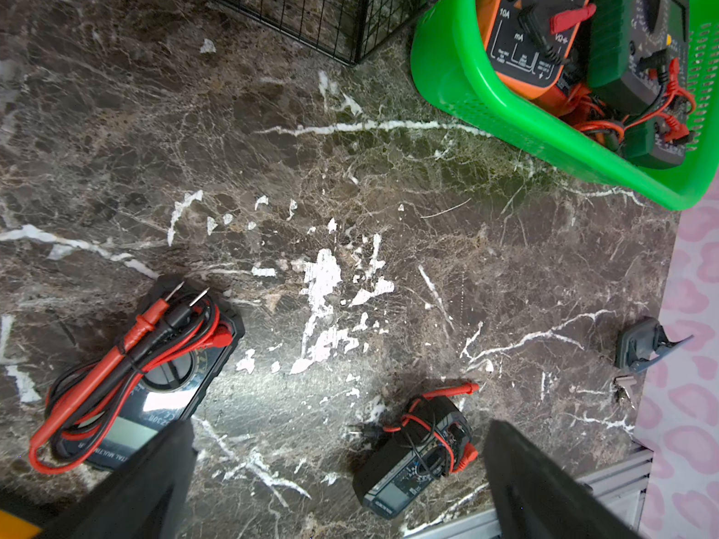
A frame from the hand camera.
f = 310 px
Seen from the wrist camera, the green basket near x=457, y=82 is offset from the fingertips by eighty-six millimetres to the right.
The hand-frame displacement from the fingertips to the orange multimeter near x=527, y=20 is one hundred twenty-three millimetres to the right, one hundred thirty millimetres up and one hundred eighty-two millimetres forward.
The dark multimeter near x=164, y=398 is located one hundred fifty-seven millimetres from the end effector's fingertips.
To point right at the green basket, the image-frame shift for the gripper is up.
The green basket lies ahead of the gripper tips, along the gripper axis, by one hundred ninety-two millimetres.
